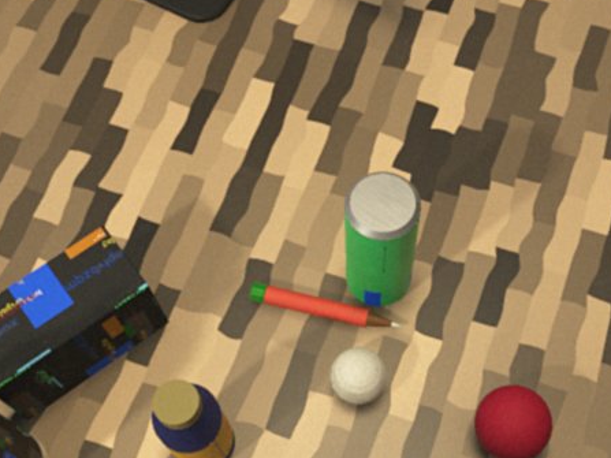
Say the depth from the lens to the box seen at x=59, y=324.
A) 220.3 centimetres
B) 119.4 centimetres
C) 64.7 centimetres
C
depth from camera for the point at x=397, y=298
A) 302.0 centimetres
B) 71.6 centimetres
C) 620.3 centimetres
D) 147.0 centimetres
B
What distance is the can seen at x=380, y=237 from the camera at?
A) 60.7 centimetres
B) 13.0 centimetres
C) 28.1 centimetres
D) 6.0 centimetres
A
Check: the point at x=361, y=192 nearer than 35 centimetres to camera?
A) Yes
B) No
B
